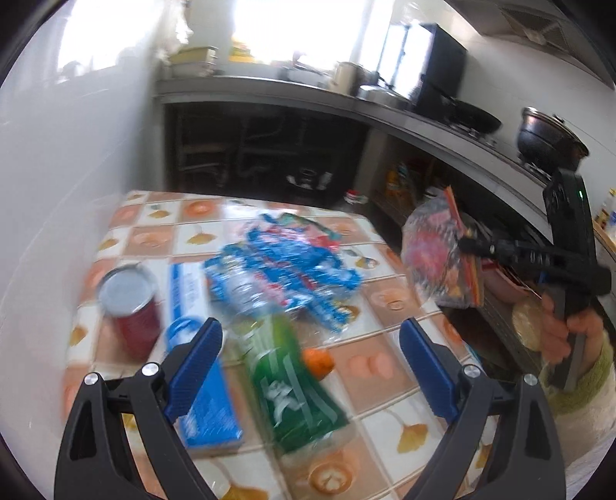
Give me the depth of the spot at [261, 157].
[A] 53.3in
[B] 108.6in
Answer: [A]
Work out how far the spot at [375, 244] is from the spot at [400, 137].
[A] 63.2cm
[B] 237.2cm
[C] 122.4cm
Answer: [A]
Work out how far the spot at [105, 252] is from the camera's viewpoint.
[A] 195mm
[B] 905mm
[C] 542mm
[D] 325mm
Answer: [D]
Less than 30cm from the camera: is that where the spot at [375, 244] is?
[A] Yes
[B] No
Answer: [B]
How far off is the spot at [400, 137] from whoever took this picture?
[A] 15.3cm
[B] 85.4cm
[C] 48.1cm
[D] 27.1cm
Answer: [B]
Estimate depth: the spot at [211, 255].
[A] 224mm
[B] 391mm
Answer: [B]
